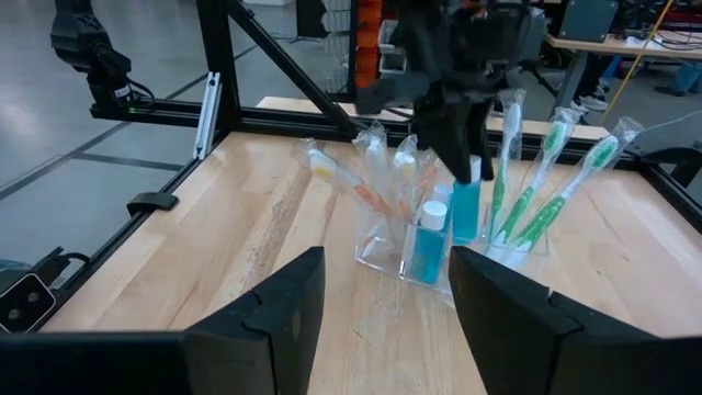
Q: How far back from the lens is the toothbrush at pixel x=603, y=153, in mm? Say it as you would aloud.
A: Three hundred nine millimetres
Q: so is the toothbrush at pixel x=603, y=153 left of the tool tip or what
A: No
